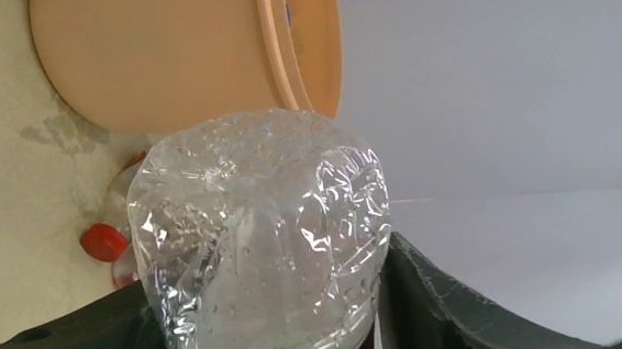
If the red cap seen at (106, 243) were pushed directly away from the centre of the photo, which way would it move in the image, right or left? left
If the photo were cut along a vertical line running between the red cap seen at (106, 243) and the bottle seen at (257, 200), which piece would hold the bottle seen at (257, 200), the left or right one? right
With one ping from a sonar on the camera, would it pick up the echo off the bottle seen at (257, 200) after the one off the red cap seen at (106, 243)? no
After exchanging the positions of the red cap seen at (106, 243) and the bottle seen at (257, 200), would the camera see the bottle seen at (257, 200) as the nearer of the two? no
